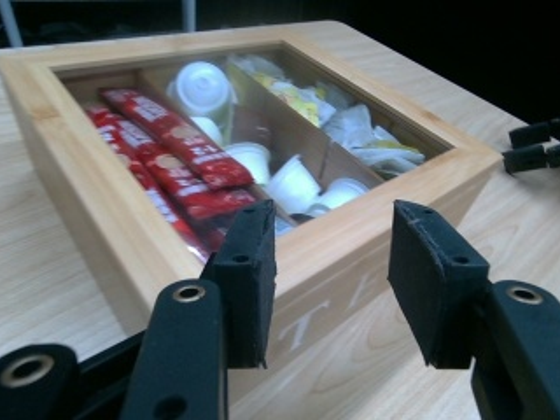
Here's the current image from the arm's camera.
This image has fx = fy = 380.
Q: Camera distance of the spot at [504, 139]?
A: Approximately 0.453 m
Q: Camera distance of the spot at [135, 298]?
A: Approximately 0.142 m
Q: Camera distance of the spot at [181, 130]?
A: Approximately 0.222 m
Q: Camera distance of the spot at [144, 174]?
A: Approximately 0.192 m
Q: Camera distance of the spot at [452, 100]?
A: Approximately 0.509 m
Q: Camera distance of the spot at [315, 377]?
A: Approximately 0.210 m
